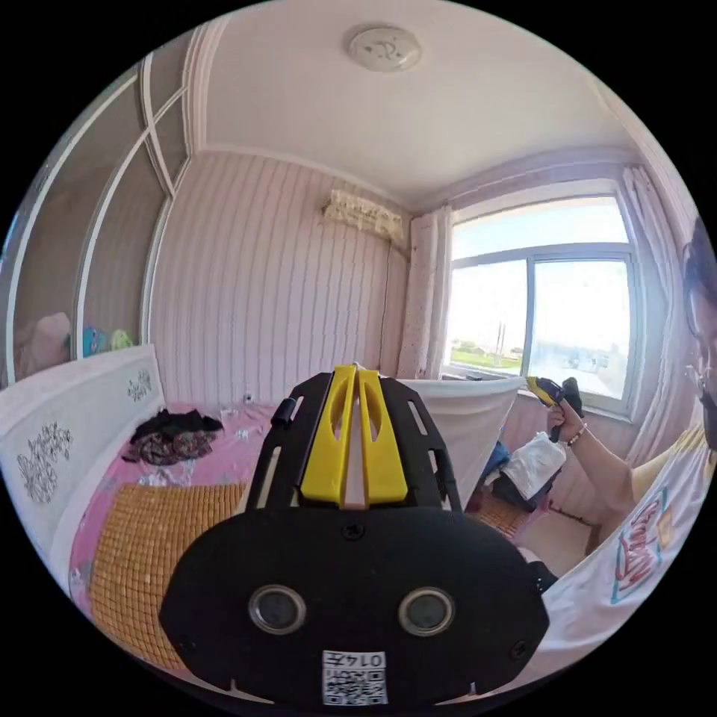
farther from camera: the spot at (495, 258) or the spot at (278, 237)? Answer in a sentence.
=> Looking at the spot at (495, 258) and the spot at (278, 237), the one further back is the spot at (495, 258).
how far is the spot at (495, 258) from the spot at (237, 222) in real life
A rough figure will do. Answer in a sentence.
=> Between the spot at (237, 222) and the spot at (495, 258), the distance is 9 feet.
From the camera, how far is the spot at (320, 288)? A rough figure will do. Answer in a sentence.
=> Looking through the camera, the spot at (320, 288) is about 6 feet away.
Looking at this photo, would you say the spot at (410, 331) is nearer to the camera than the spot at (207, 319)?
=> nope
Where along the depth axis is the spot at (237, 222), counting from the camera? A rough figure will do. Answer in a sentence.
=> From where the picture was taken, the spot at (237, 222) is about 5 feet away.
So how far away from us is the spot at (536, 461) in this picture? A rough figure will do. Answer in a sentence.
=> The spot at (536, 461) appears at a camera distance of 2 feet.
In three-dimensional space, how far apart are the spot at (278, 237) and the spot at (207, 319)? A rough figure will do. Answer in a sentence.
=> The distance from the spot at (278, 237) to the spot at (207, 319) is 3 feet.
